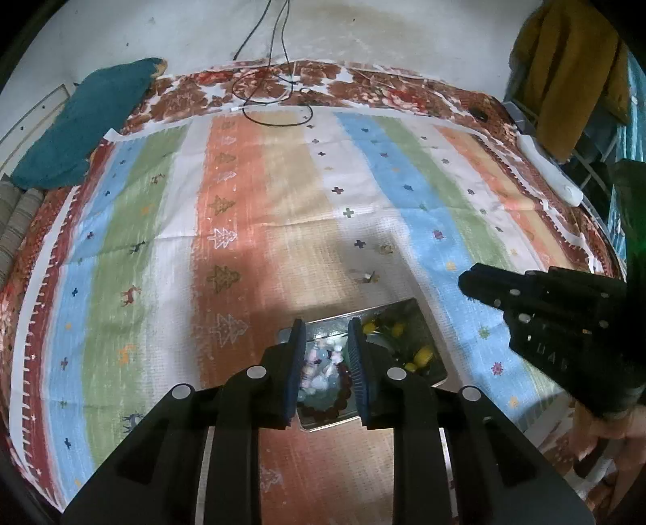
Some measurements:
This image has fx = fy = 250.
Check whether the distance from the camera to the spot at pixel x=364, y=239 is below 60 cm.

Yes

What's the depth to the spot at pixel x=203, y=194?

35 cm

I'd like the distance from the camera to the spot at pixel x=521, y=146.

74 cm

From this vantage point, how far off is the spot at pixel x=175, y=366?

21 cm

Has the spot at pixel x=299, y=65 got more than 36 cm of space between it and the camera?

Yes

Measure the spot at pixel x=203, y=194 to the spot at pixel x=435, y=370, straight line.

40 cm

